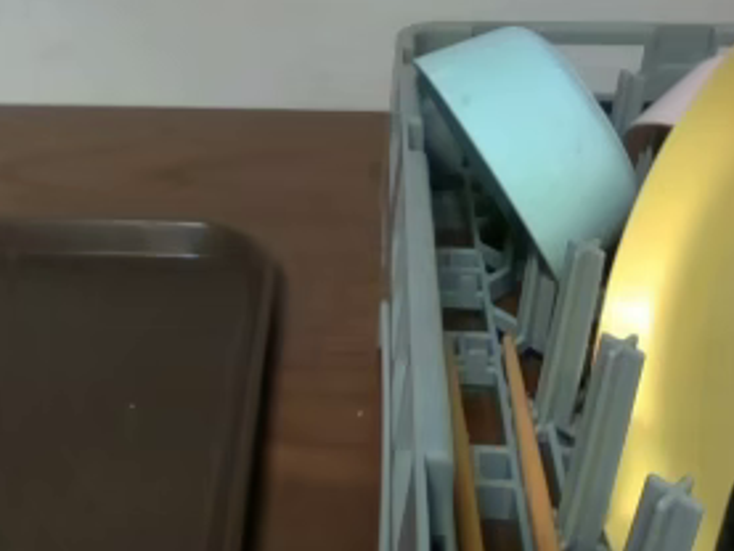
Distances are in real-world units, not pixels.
### How much distance lies between the point at (369, 515) and the point at (96, 147), point to point? Answer in a sentence.
Between the point at (369, 515) and the point at (96, 147), the distance is 0.338 m.

### Report the depth value at the rack wall near (414, 303). Answer in a sentence.
Seen from the camera, the rack wall near (414, 303) lies at a depth of 0.249 m.

### Say how far the point at (536, 279) is from the point at (364, 207). Answer in a sentence.
The estimated distance from the point at (364, 207) to the point at (536, 279) is 0.157 m.

